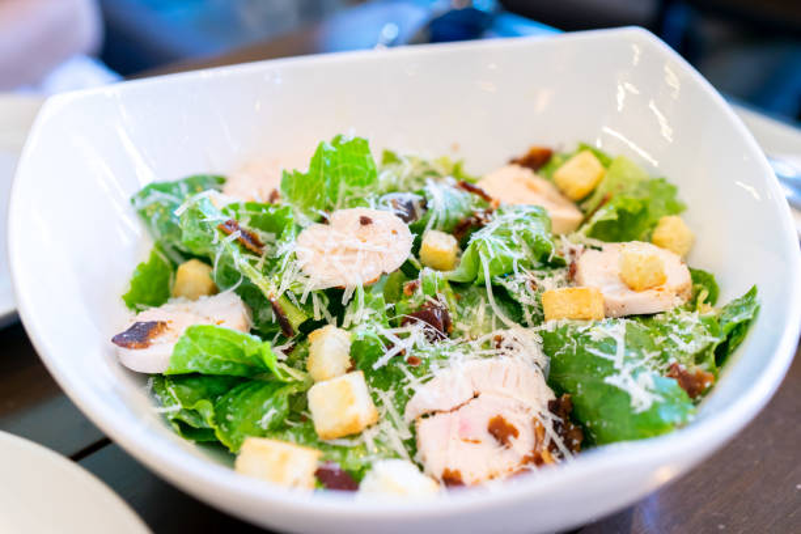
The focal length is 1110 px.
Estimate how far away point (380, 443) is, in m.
0.299
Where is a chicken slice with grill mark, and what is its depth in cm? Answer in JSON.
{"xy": [176, 329], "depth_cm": 33.0}
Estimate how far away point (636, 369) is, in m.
0.301
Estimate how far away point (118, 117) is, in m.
0.382
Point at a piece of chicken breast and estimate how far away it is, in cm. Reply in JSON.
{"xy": [480, 420], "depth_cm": 30.2}
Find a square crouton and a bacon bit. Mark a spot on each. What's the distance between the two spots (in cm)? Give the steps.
Square crouton: at (278, 462), depth ~ 28.1 cm
Bacon bit: at (566, 424), depth ~ 30.3 cm
Difference across the image ~ 7.6 cm
Depth difference = 30.3 - 28.1 = 2.2 cm
Straight-line distance = sqrt(difference across the image**2 + depth difference**2) = sqrt(7.6**2 + 2.2**2) = 7.9 cm
